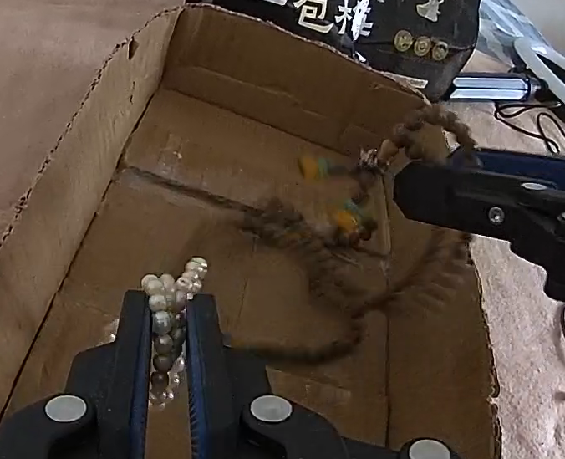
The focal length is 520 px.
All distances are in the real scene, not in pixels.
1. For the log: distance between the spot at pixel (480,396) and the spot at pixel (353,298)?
91 mm.
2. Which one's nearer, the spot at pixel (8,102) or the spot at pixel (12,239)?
The spot at pixel (12,239).
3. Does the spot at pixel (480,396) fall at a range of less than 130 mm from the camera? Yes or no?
No.
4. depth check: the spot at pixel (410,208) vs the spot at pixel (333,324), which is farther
The spot at pixel (333,324).
